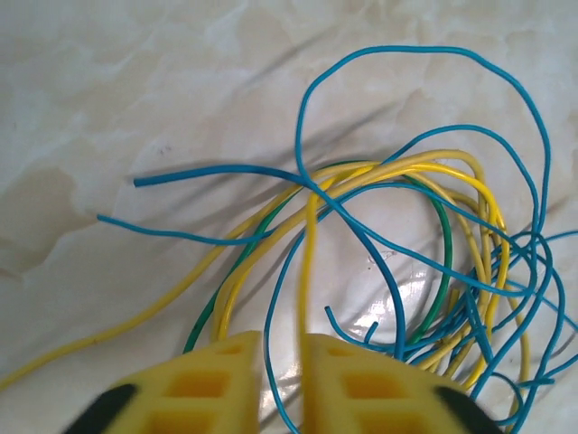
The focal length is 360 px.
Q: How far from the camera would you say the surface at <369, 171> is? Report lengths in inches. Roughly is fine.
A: 5 in.
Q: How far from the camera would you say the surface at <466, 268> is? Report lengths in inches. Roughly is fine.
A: 6 in.
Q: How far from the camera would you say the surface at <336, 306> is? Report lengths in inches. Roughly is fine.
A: 6 in.
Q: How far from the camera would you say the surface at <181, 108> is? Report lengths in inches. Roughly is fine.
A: 5 in.
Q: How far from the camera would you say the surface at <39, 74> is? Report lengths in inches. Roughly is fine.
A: 5 in.
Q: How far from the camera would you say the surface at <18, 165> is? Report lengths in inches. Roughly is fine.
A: 5 in.
